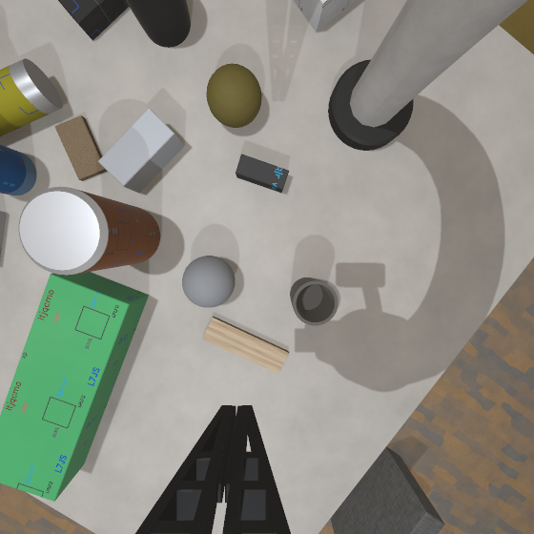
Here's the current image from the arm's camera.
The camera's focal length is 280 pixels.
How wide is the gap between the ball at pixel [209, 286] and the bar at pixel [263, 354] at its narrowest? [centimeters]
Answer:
2.3cm
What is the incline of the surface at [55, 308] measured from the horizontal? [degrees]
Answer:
0°
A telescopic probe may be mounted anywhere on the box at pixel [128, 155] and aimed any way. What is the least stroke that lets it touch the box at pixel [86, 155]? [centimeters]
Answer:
0.9cm
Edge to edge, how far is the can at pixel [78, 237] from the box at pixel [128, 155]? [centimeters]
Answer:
1.6cm
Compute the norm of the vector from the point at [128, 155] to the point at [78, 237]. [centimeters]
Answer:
11.8cm
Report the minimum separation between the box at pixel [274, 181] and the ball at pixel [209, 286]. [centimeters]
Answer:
9.2cm
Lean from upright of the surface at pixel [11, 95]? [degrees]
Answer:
59°
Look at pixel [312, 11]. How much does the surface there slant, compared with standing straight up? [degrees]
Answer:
0°
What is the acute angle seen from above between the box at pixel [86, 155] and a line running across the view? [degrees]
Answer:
68°
